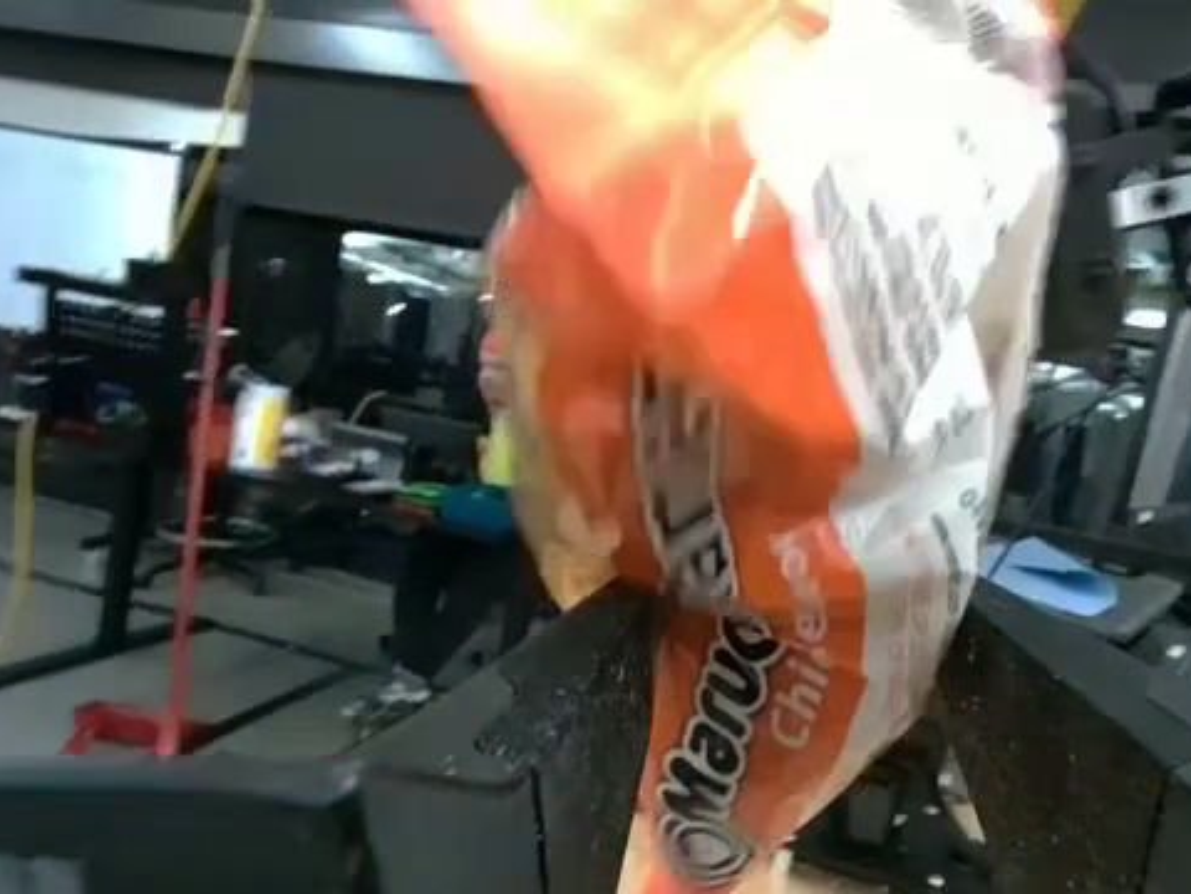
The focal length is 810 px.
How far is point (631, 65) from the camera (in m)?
0.09
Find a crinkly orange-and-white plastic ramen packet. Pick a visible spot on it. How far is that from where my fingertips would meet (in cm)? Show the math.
Where the fingertips would meet: pixel (791, 595), depth ≈ 11.0 cm
Crinkly orange-and-white plastic ramen packet: pixel (772, 239), depth ≈ 7.9 cm
Ahead = object depth - fingertip depth = 7.9 - 11.0 = -3.1 cm
Right of the fingertips ≈ -0.5 cm
Down from the fingertips ≈ -4.0 cm
Straight-line distance = √(ahead² + right² + down²) = √((-3.1)² + (-0.5)² + (-4.0)²) = 5.1 cm
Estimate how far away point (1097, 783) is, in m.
0.07
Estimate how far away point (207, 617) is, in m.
2.96
